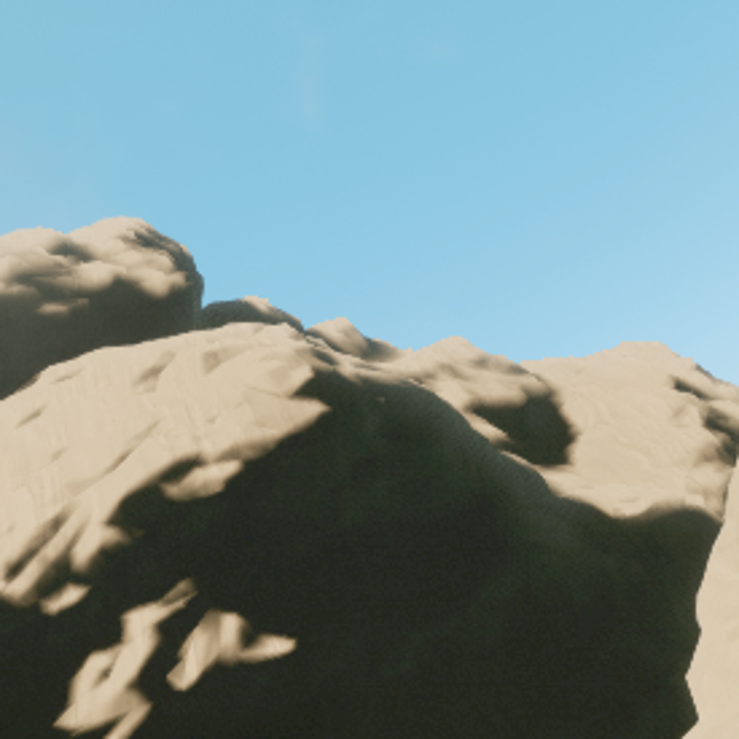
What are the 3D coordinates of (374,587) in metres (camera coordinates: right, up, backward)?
(0.19, -11.53, -50.77)

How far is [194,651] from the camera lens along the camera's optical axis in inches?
1718

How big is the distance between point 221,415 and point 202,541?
7.36 m

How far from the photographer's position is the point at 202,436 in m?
49.1

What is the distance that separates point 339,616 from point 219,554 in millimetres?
6948

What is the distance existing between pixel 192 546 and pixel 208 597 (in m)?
2.69

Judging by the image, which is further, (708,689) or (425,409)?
(425,409)

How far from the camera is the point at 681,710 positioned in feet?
187

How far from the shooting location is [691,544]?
71.3 metres

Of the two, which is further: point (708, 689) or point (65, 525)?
point (65, 525)

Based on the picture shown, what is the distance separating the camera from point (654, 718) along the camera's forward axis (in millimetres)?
58445

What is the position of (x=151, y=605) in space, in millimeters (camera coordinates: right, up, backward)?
(-10746, -11079, -44592)

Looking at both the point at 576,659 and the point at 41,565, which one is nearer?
the point at 41,565

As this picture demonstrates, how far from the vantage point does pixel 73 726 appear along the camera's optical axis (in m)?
41.1

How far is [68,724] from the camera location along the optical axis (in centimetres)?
4101

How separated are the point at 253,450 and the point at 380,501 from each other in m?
10.7

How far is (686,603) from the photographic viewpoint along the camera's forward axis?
70220 millimetres

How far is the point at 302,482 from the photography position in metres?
50.8

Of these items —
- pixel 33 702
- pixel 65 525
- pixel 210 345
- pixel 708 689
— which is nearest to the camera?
pixel 708 689

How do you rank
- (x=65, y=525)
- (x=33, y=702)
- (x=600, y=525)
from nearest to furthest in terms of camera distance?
(x=33, y=702) → (x=65, y=525) → (x=600, y=525)

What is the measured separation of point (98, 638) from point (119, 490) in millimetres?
6876

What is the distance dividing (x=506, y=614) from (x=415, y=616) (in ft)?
27.3

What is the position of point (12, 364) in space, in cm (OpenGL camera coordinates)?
(-2698, 84, -6497)
